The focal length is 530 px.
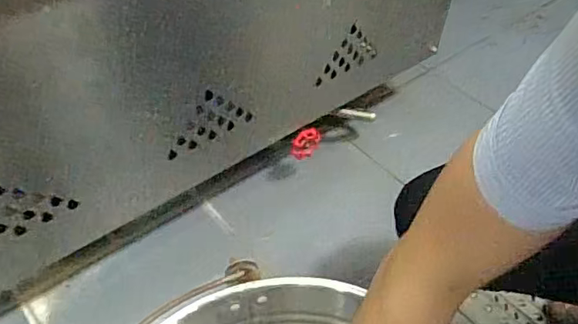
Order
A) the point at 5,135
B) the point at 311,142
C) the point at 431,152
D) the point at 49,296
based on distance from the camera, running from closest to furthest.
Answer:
the point at 5,135 < the point at 49,296 < the point at 311,142 < the point at 431,152

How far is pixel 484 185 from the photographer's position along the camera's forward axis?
305mm

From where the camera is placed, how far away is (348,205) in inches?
36.41

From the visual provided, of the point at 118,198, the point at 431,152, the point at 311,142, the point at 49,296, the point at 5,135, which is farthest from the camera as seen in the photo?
the point at 431,152

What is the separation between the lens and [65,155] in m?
0.567

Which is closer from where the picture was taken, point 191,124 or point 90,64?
point 90,64

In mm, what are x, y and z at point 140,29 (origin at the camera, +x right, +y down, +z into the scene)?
(-148, -132, 534)

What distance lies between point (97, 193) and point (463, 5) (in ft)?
3.495

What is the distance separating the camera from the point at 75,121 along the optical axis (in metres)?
0.552

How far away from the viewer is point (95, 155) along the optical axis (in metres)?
0.593

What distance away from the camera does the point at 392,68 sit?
2.919 ft

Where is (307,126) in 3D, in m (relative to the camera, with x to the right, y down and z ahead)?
(0.030, -0.055, 0.828)

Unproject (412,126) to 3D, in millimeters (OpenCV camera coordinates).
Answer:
(238, -68, 1015)

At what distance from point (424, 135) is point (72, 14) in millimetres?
697

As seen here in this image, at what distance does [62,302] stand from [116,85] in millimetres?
342

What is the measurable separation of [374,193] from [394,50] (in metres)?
0.252

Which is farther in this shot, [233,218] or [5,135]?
[233,218]

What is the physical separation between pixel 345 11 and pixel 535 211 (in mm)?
495

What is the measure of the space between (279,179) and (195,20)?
0.402 meters

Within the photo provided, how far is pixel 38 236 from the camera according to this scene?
59.9 cm

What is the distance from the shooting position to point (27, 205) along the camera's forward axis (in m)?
0.568

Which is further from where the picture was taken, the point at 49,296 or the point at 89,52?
the point at 49,296

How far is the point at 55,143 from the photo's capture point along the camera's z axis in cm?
55.1
